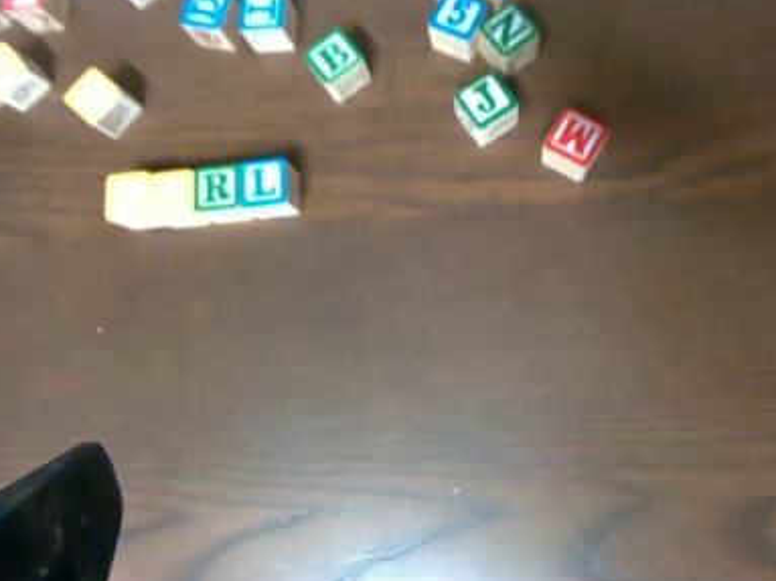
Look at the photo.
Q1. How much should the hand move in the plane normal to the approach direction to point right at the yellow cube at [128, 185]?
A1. 19.7 centimetres left, then 7.1 centimetres down

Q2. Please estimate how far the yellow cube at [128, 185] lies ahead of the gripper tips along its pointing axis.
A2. approx. 32.6 centimetres

